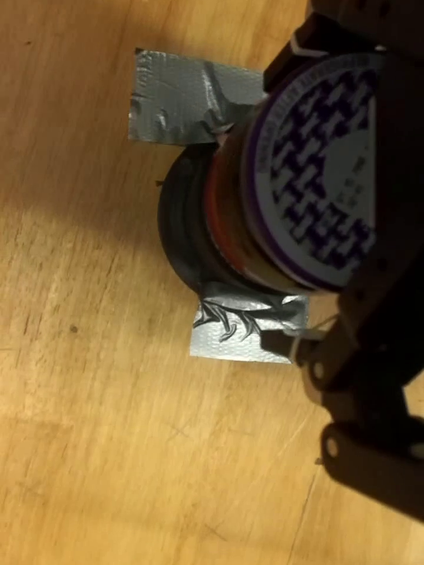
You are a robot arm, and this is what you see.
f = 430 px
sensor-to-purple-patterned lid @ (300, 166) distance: 4.8 inches.
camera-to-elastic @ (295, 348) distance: 5.0 inches.
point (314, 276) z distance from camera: 4.9 inches.
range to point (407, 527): 11.2 inches.
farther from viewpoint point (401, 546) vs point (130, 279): Point (401, 546).
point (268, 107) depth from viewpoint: 4.8 inches.
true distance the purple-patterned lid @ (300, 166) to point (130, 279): 5.6 inches.
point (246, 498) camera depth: 10.3 inches.
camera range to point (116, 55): 9.4 inches.
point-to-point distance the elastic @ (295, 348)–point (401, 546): 9.7 inches.
